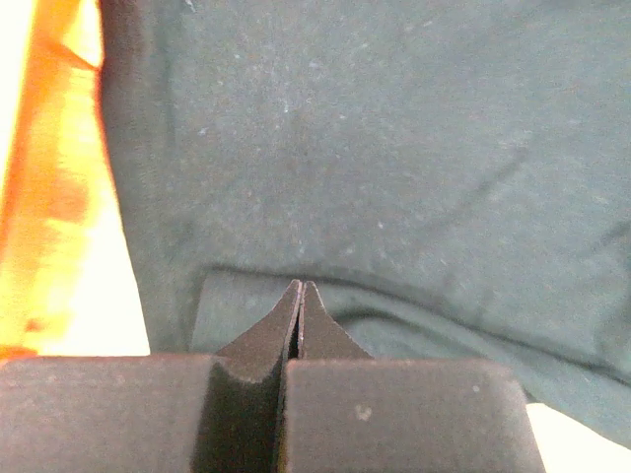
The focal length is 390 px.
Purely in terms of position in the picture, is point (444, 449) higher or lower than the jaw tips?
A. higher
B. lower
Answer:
B
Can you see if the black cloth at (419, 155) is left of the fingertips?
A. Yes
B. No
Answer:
B
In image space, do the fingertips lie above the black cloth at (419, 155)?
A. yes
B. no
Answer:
B
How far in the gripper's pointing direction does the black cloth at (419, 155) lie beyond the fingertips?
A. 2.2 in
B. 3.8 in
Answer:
B
